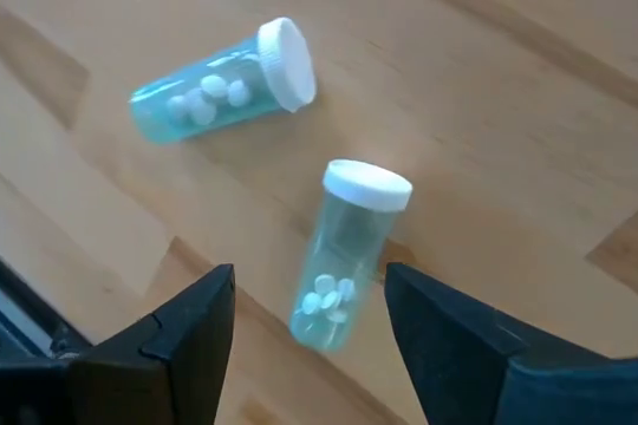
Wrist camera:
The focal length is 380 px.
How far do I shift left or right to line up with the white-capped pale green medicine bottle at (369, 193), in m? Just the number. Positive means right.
+0.015
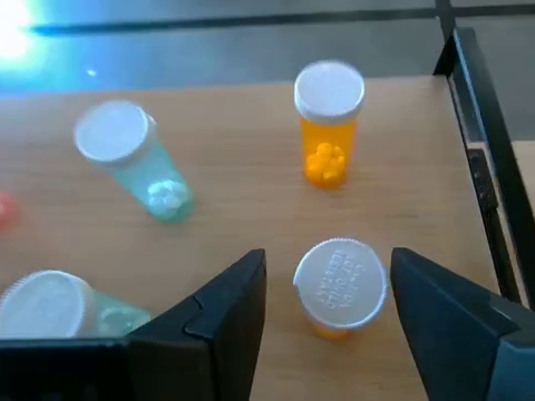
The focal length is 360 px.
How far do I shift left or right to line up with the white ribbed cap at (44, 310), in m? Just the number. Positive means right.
-0.085
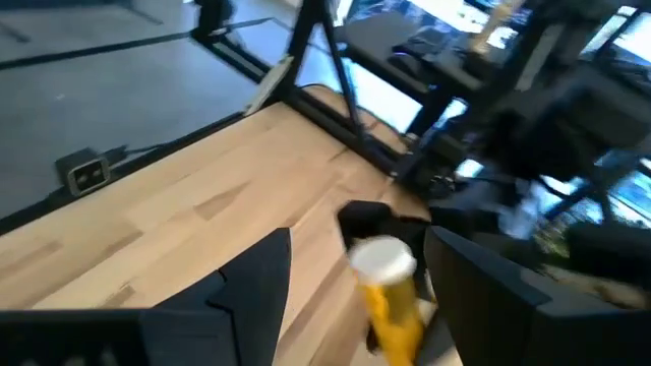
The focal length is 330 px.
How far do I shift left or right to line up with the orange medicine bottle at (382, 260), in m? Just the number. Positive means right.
+0.012
